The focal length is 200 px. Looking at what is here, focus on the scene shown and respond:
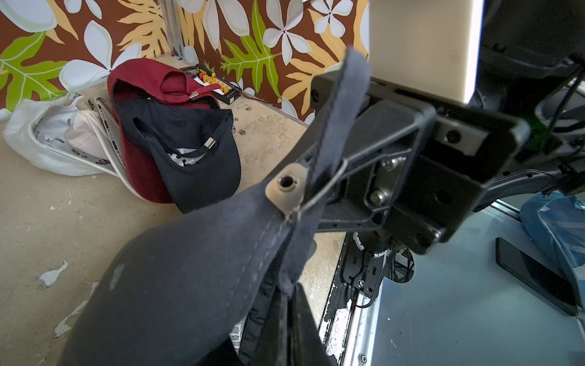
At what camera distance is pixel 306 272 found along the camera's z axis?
1.217 ft

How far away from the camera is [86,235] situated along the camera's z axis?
1.073 feet

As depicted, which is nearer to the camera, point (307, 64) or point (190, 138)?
point (190, 138)

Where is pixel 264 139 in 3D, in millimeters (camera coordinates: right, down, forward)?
(-68, -99, 539)

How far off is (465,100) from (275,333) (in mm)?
118

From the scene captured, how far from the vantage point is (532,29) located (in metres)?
0.104

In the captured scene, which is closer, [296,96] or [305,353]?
[305,353]

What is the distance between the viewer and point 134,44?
1.983 ft

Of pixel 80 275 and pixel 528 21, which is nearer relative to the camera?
pixel 528 21

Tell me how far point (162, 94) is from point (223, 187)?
0.662ft

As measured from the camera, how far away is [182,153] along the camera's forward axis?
15.10 inches

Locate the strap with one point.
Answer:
[341, 104]

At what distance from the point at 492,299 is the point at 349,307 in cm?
32.0

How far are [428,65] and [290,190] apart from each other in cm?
8.1

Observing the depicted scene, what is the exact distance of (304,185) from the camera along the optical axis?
77mm

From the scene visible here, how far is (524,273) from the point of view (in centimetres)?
46.5

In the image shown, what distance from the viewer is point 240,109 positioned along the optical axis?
1.929 ft

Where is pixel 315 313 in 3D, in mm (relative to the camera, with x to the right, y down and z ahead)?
(42, 206, 338)
